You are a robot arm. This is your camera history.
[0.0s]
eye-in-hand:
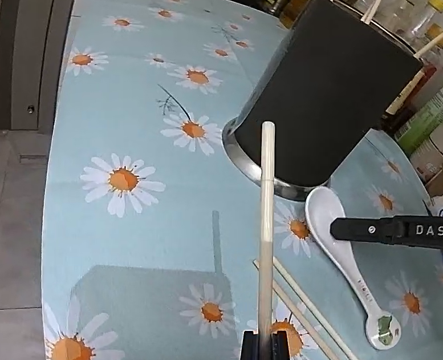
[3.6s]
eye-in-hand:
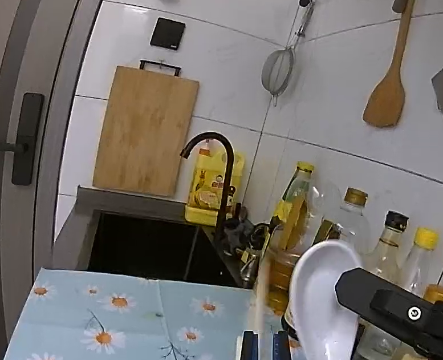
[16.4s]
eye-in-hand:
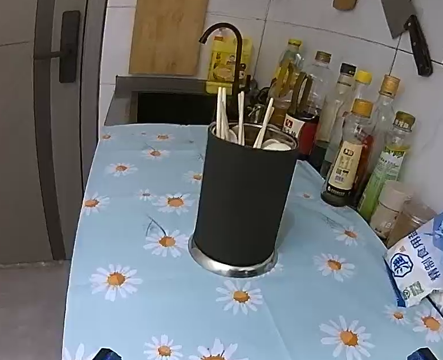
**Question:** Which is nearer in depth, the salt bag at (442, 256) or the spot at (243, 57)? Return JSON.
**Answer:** {"estimate": "salt bag at (442, 256)"}

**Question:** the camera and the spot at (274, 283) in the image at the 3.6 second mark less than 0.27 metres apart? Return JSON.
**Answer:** {"estimate": false}

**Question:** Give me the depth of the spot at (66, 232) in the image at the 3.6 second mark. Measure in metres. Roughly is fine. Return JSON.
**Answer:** {"estimate_m": 0.78}

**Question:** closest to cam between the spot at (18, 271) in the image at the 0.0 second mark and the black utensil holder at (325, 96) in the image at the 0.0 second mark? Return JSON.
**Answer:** {"estimate": "black utensil holder at (325, 96) in the image at the 0.0 second mark"}

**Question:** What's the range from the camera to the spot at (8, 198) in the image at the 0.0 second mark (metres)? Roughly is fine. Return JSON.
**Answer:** {"estimate_m": 1.19}

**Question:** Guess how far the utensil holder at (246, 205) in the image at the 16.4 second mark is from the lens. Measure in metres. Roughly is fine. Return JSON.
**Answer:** {"estimate_m": 0.39}

